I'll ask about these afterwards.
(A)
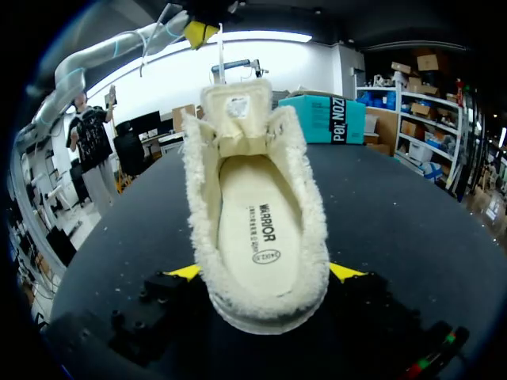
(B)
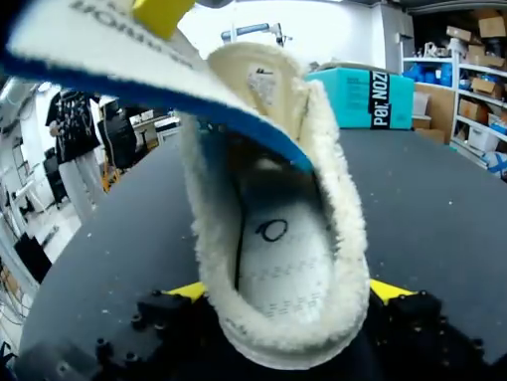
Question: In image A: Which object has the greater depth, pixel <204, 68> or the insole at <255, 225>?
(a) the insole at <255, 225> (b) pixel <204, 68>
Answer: (b)

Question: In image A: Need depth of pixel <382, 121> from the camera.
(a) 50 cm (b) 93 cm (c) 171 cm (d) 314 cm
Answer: (c)

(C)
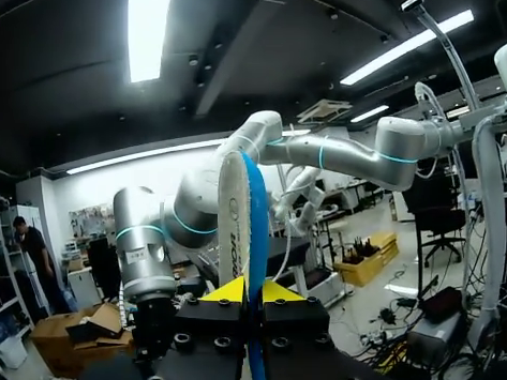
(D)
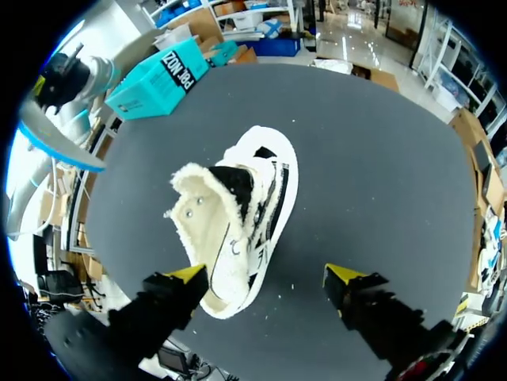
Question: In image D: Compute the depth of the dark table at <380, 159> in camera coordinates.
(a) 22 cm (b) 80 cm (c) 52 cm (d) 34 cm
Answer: (a)

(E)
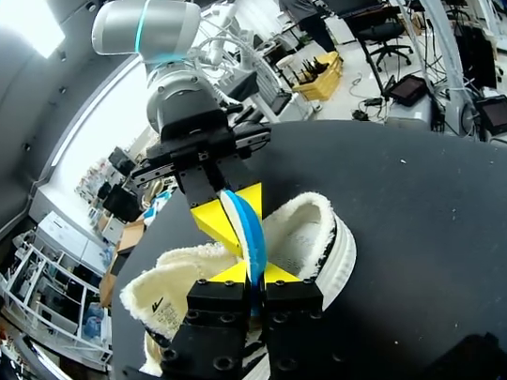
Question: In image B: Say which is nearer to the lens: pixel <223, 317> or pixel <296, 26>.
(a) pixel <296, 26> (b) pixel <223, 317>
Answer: (b)

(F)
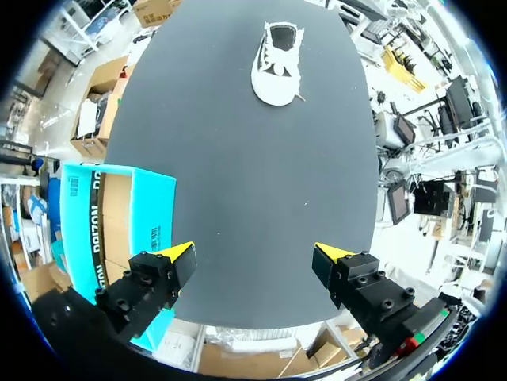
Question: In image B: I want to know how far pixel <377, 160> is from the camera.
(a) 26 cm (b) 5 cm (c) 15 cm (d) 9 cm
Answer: (a)

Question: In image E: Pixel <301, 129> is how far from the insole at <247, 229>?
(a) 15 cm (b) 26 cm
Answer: (b)

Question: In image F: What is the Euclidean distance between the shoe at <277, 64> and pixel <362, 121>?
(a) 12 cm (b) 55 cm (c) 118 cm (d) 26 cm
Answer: (d)

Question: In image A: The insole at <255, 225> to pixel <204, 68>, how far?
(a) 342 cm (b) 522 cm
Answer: (a)

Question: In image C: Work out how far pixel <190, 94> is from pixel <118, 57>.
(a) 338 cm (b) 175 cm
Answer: (b)

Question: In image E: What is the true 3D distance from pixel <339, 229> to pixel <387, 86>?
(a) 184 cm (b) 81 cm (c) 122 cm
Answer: (a)

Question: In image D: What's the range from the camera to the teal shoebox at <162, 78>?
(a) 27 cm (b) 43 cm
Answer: (a)

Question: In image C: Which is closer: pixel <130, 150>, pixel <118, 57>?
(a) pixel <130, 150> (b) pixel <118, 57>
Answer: (b)

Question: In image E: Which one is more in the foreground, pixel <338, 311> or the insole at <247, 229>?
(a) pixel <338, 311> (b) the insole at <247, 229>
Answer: (b)

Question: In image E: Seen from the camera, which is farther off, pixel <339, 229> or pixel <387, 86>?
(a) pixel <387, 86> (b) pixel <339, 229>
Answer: (a)

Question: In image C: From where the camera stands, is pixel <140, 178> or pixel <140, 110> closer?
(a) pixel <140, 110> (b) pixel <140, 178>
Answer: (a)

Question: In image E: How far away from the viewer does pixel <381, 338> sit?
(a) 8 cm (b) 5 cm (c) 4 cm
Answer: (a)

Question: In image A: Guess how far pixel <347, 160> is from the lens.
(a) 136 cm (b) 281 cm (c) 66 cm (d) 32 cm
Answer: (d)

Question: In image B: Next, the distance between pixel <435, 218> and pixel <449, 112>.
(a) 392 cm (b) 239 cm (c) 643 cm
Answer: (b)

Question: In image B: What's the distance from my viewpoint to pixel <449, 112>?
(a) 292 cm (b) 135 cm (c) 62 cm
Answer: (b)

